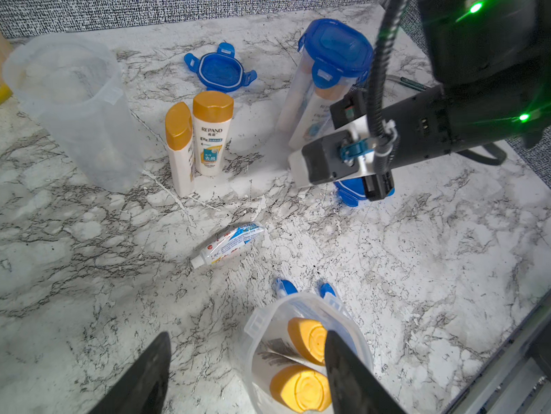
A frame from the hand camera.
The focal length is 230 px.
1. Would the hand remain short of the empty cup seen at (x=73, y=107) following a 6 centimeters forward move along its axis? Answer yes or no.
Yes
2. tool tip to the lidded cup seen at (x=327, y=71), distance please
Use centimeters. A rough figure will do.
27 centimeters
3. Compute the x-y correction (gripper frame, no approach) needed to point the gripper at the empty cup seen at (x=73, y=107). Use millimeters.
132 millimeters to the left, 74 millimeters up
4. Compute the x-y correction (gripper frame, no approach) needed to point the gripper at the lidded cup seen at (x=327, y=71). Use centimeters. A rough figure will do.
9 centimeters to the right, 10 centimeters up
